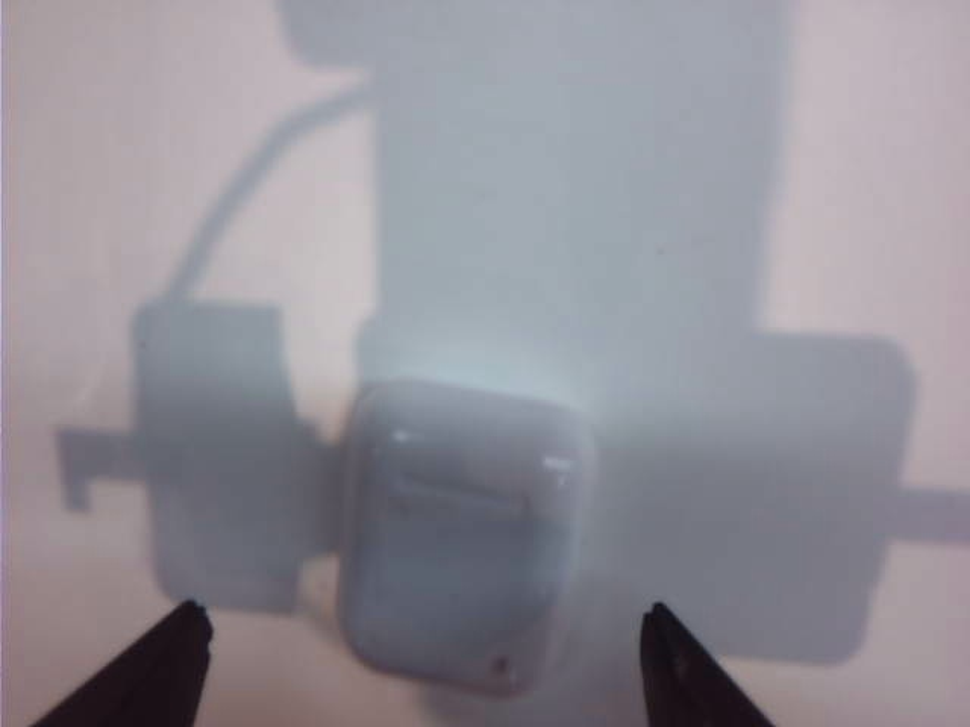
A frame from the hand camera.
How wide is the earphone case, so I know how far to open the claw? (Unit: inches) 1.7 in.
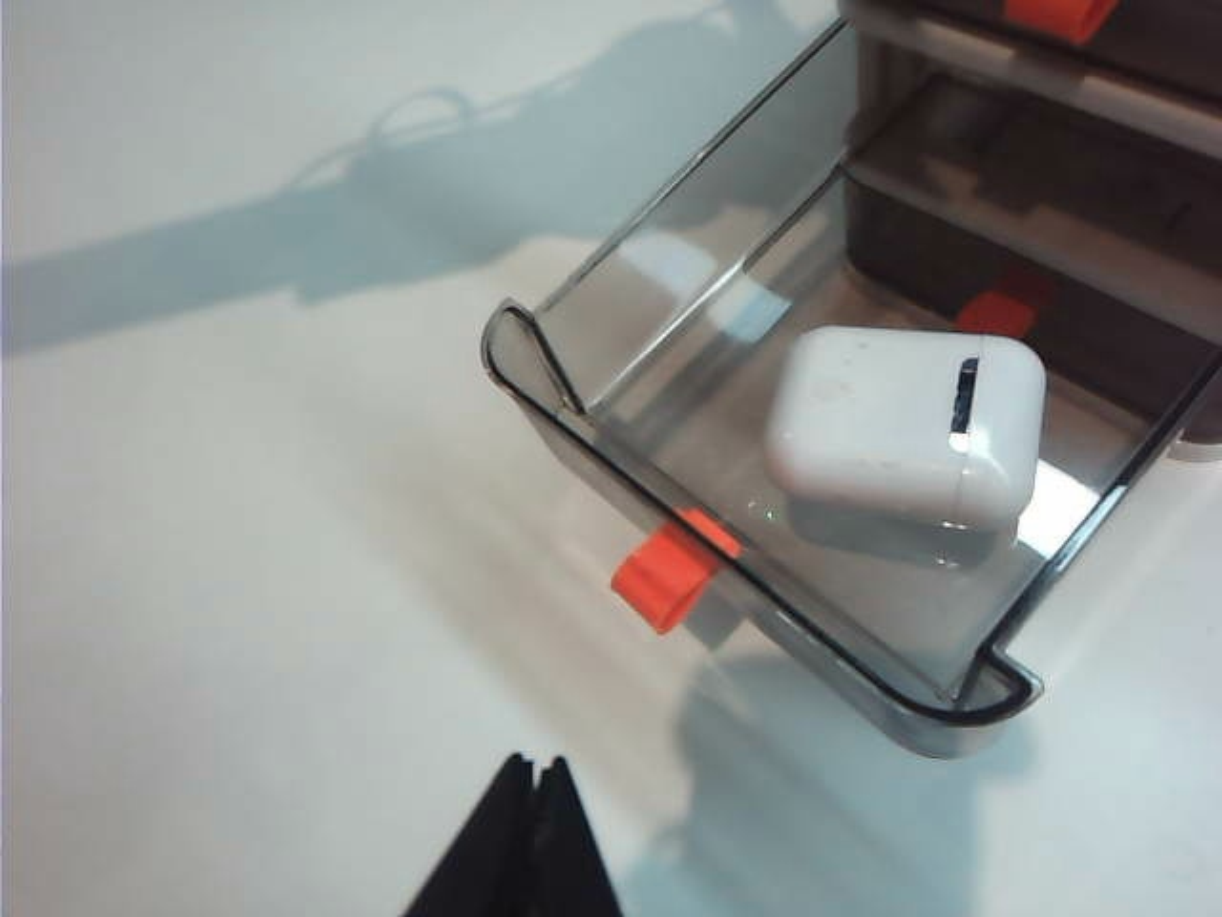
How wide is the small rounded plastic earphone case, so I know how far to open the claw? (Unit: inches) 2.1 in.
